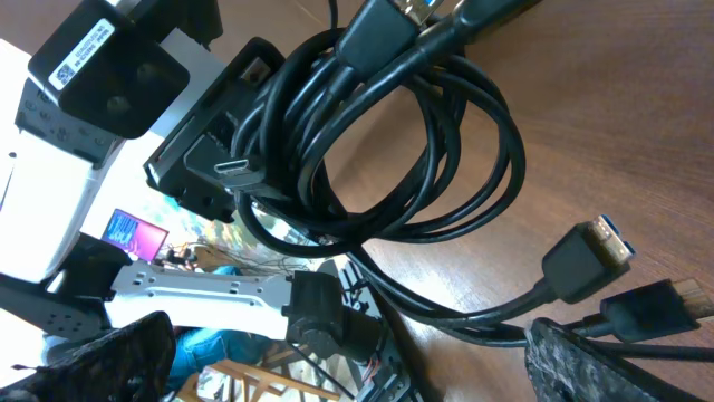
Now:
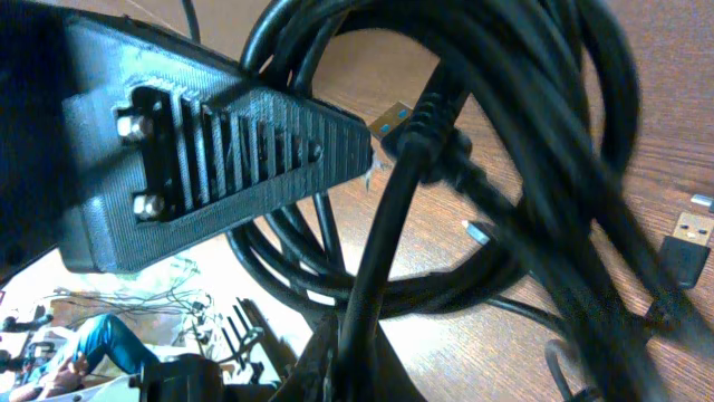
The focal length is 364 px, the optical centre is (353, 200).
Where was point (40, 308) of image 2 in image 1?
[188, 251]
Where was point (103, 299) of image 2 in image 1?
[230, 255]
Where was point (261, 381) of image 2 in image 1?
[367, 313]
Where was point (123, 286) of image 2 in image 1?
[245, 248]
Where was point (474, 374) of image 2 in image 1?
hidden
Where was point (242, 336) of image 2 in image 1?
[353, 283]
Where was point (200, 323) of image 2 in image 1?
hidden
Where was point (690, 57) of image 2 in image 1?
out of view
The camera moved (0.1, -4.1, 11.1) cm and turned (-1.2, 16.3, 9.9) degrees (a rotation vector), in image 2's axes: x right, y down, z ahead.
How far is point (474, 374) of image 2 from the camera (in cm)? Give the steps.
Match in image 1: hidden, so can't triangulate
Depth: about 28.4 cm
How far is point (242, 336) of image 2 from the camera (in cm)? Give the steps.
Match in image 1: (353, 283)
Lens distortion: small
With the camera's turn undone = (353, 283) rotated by (1.2, -16.3, -9.9) degrees = (262, 286)
Shift in y = 286 - 336 = -50 px
Pixels from centre = 286 - 200 = 86 px
Depth = (focal length * move down - pixels from centre * move ahead) / shift = (364 * (-4.1) - 86 * 11.1) / (-50) = (-1492.4 - 954.6) / (-50) = -2447 / (-50) = 48.9 cm
